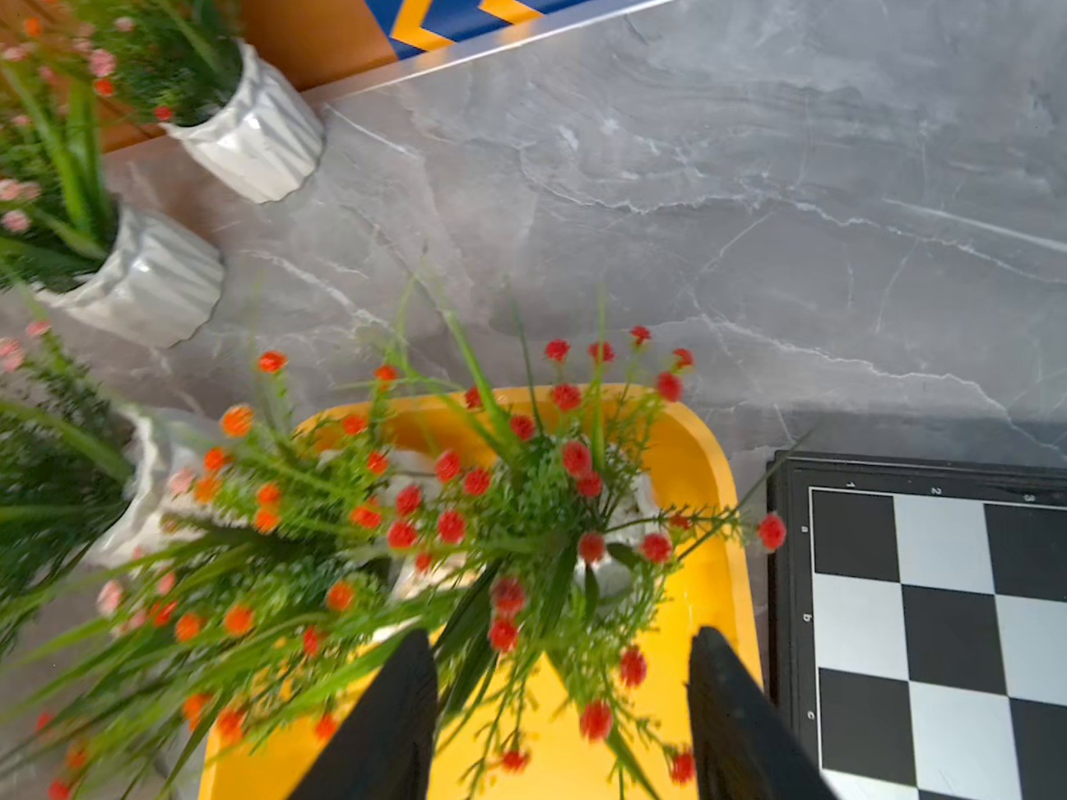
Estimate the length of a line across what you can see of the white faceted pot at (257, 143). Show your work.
True span ~ 8.6 cm
Opposite edges: (214, 173), (293, 89)
Span in the image = sqrt((293 - 214)**2 + (173 - 89)**2) = 115 px
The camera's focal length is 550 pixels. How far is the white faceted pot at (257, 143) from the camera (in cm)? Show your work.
Distance from the camera = focal length * true span / span in the image = 550 * 8.6 / 115 = 41.1 cm
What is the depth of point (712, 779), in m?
0.083
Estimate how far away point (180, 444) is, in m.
0.334
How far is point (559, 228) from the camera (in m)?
0.393
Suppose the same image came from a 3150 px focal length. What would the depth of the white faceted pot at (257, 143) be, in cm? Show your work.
Distance from the camera = focal length * true span / span in the image = 3150 * 8.6 / 115 = 235.6 cm
